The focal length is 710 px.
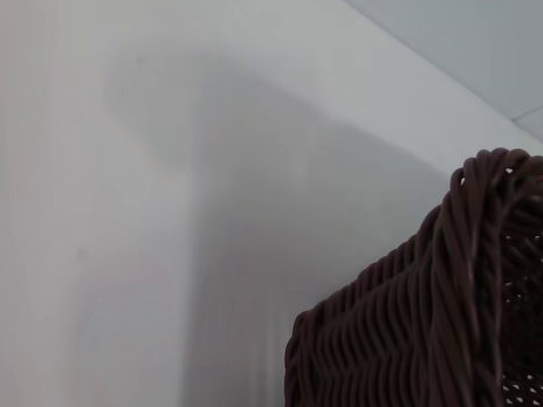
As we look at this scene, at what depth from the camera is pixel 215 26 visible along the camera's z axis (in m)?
0.361

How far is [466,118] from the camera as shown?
20.61 inches

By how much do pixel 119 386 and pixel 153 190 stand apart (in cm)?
8.2

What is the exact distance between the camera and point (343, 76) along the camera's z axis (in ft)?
1.402

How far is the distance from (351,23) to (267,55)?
3.90 inches

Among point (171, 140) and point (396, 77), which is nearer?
point (171, 140)

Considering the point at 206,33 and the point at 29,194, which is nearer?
the point at 29,194

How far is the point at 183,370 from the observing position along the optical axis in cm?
26.8

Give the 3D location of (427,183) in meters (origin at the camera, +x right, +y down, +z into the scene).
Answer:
(0.097, -0.013, 0.448)

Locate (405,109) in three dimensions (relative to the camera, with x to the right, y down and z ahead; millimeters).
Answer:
(87, -61, 465)

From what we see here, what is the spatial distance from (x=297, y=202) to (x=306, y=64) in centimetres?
9.5

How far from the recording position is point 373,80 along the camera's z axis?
451mm

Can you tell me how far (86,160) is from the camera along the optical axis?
0.901ft

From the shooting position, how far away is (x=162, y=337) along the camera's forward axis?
268 millimetres

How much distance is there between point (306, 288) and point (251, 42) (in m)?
0.136

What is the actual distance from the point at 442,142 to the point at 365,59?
8.1 centimetres

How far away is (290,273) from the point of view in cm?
32.8

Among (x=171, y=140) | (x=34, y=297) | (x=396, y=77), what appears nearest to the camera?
(x=34, y=297)

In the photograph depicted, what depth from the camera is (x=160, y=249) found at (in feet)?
0.928

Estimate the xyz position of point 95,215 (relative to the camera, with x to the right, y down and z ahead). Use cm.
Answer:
(-6.7, 0.5, 26.8)

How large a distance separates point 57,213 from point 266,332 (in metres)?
0.102

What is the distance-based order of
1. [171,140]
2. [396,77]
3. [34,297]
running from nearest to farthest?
[34,297], [171,140], [396,77]
